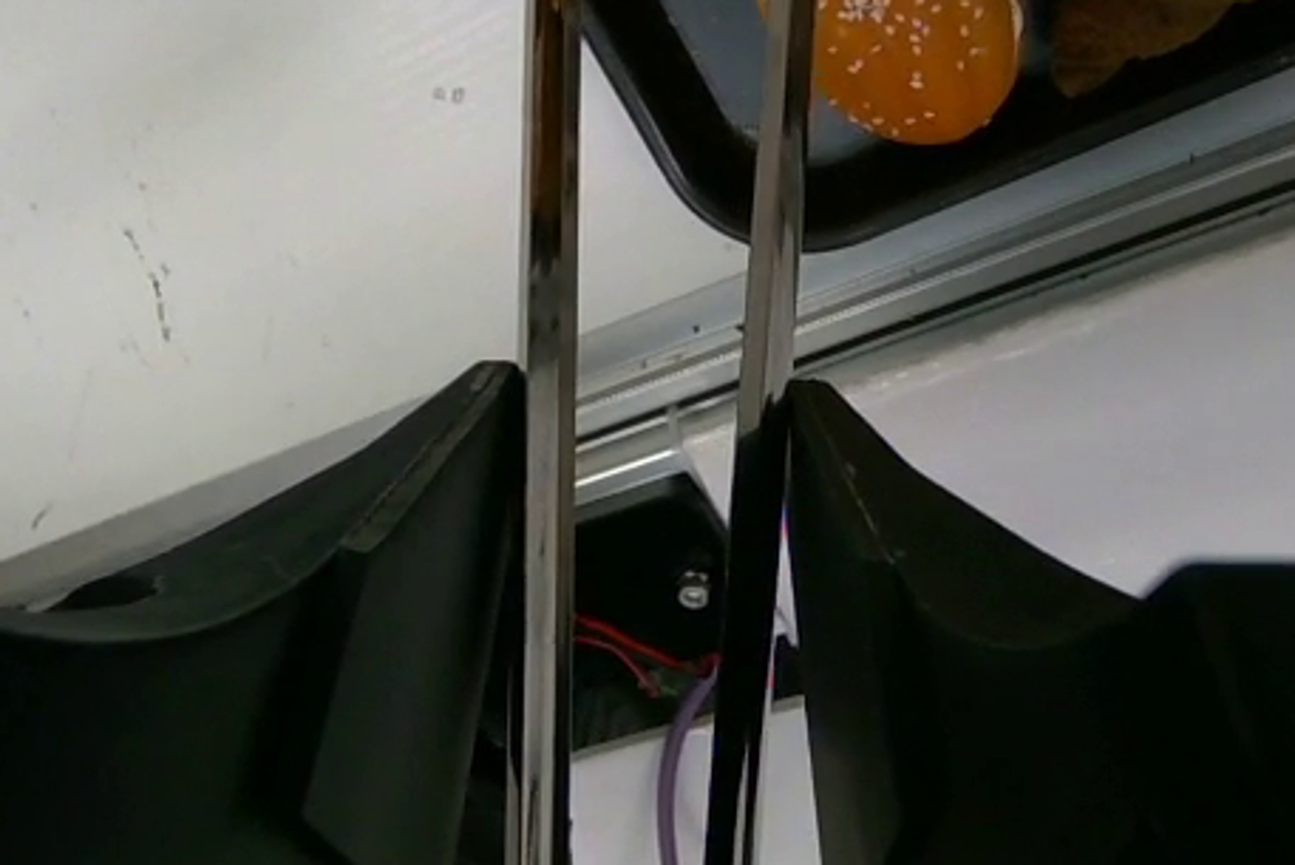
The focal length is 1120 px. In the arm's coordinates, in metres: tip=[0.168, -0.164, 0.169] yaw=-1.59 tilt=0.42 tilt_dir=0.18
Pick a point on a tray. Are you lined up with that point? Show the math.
Tray: at (675, 32)
Where the gripper would land: (728, 56)
Gap right in the image ≈ -0.013 m
Gap up in the image ≈ 0.006 m
Image right, in the arm's axes = (cos(yaw), sin(yaw)) = (cos(-1.59), sin(-1.59)) = (-0.019, -1.000)
Image up, in the arm's axes = (-sin(yaw), cos(yaw)) = (1.000, -0.019)
Move = gap right × image right + gap up × image up = -0.013 × (-0.019, -1.000) + 0.006 × (1.000, -0.019) = (0.006, 0.013) m
Target = tip + move = (0.168, -0.164) + (0.006, 0.013) = (0.174, -0.151) m
Length of the move = √(0.006² + 0.013²) = 0.014 m
Lined up (within 0.02 m)? 0.014 < 0.02, so yes
